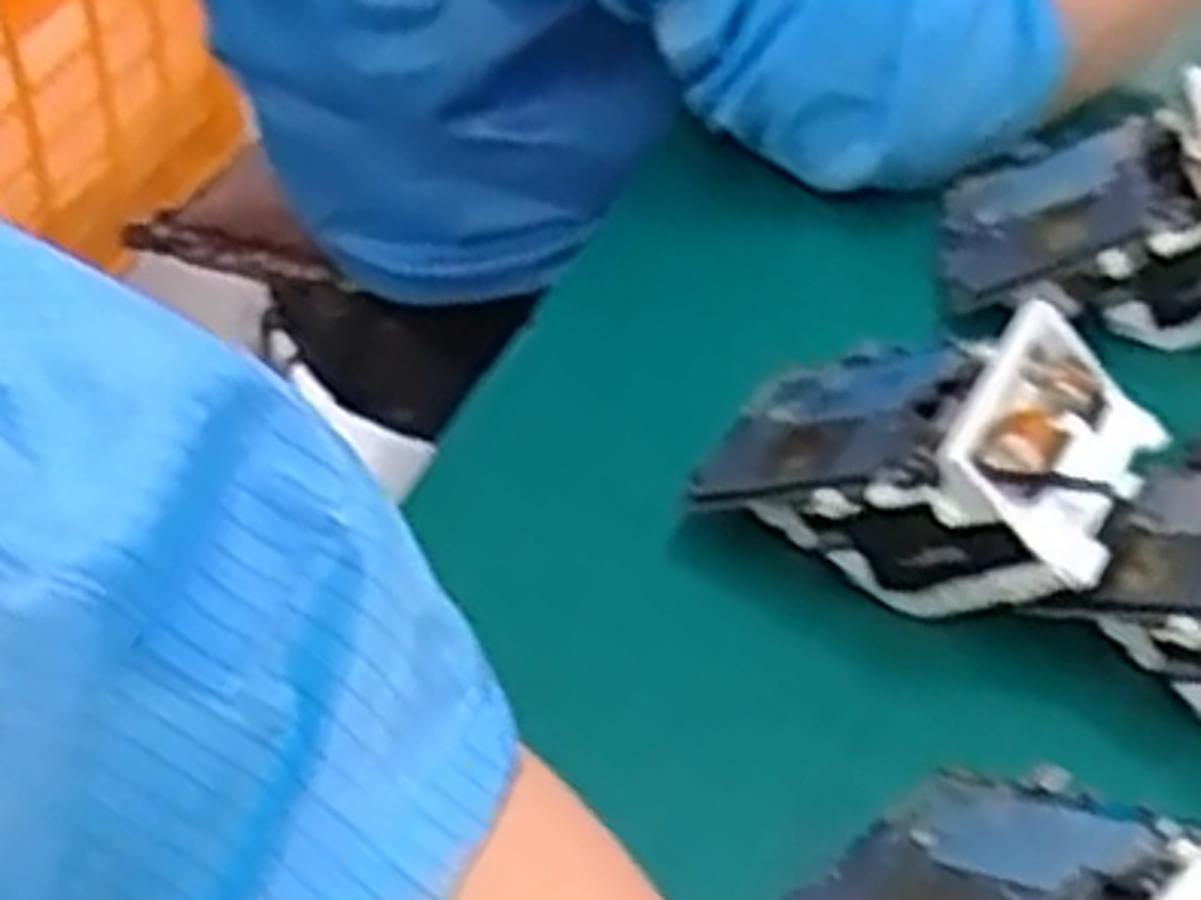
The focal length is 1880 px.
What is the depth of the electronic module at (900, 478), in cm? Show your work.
Edges: (695, 508), (1118, 386)
Real size ≈ 12.1 cm
Size in the image = √((1118 − 695)² + (508 − 386)²) = 440 px
Depth = focal length × real size / size in the image = 1880 × 12.1 / 440 = 51.7 cm
